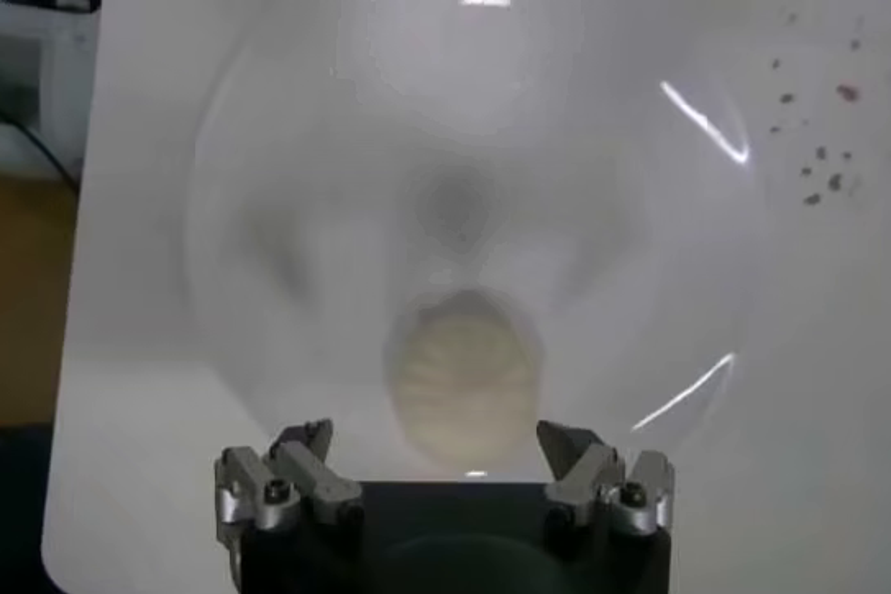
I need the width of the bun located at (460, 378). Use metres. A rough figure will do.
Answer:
Approximately 0.09 metres
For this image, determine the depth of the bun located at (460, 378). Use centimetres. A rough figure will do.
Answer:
Approximately 31 centimetres
